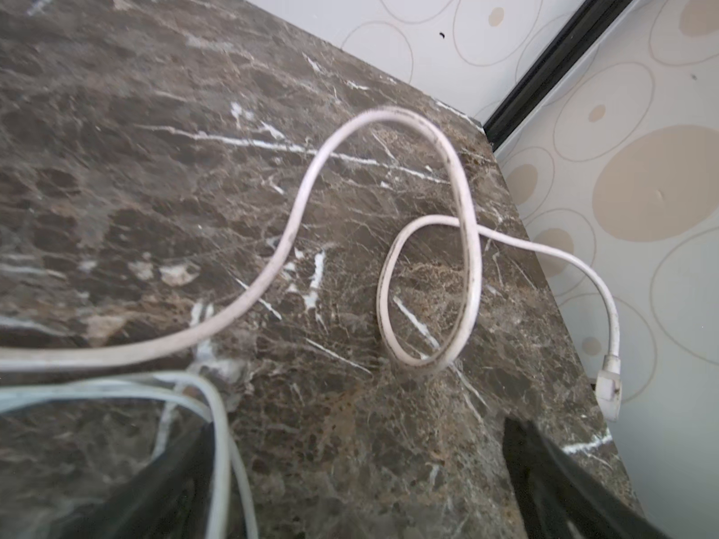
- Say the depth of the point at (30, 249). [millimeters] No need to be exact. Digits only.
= 127
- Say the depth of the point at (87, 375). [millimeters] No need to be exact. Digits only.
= 114
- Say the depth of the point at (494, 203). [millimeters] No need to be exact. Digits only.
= 326
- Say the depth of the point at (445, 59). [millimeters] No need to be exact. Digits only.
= 403
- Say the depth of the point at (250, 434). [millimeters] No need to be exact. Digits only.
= 129
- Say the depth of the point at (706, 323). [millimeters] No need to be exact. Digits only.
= 235
